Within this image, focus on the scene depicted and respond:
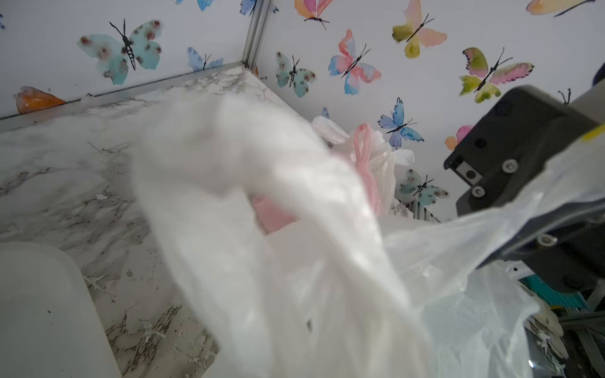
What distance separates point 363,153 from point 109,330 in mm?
462

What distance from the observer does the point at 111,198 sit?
1.015ft

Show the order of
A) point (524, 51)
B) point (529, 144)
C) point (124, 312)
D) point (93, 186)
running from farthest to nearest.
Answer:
1. point (524, 51)
2. point (93, 186)
3. point (124, 312)
4. point (529, 144)

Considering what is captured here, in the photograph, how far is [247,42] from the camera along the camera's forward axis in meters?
0.67

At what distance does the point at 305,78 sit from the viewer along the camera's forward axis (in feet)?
2.26

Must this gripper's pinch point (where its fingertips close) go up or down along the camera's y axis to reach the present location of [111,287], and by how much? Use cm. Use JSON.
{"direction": "down", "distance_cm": 5.9}

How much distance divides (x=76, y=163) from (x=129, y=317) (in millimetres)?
228

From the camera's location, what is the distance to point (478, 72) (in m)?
0.51

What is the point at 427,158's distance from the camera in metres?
0.66

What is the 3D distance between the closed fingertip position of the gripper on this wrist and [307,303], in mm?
13

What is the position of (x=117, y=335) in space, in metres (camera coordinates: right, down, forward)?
(-0.215, 0.152, 0.241)

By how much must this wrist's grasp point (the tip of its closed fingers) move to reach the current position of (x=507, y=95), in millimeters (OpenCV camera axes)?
(119, -104, 29)

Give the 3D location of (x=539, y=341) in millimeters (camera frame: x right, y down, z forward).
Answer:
(727, 433, 654)

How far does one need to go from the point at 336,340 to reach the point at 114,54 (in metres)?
0.55

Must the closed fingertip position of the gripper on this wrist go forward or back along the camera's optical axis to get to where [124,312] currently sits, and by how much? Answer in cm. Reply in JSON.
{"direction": "forward", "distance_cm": 15.9}

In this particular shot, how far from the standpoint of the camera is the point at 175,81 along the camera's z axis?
49.9 cm

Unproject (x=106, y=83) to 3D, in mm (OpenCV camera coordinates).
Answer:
(-374, -193, 397)

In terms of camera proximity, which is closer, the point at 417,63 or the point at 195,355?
the point at 195,355

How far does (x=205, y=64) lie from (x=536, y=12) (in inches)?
29.54

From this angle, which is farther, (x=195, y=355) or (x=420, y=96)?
(x=420, y=96)

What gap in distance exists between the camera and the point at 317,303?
11.0 centimetres

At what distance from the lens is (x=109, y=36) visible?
358 millimetres

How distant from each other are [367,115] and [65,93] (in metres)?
0.68

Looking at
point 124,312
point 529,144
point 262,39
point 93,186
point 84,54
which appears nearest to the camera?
point 529,144

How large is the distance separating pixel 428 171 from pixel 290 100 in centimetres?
51.5

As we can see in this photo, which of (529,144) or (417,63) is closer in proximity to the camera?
(529,144)

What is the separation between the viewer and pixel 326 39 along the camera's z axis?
1.998 ft
